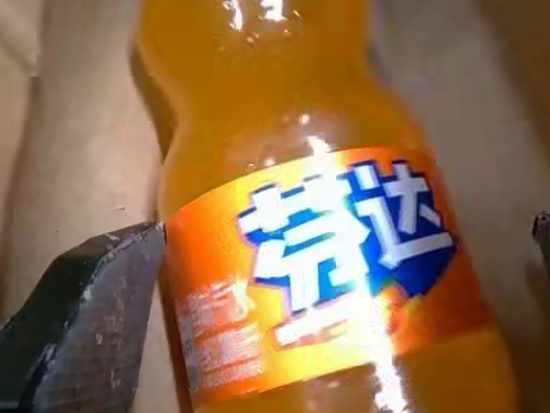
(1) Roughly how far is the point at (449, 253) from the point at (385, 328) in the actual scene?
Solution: Roughly 0.019 meters.
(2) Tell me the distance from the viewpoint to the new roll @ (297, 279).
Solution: I'd need a view that shows the new roll, and this one doesn't.
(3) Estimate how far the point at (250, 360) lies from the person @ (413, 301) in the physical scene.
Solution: No person in view, so I can't say.
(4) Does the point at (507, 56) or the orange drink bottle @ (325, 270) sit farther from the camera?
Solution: the point at (507, 56)
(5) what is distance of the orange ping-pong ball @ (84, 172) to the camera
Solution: I don't see the orange ping-pong ball anywhere in the frame.
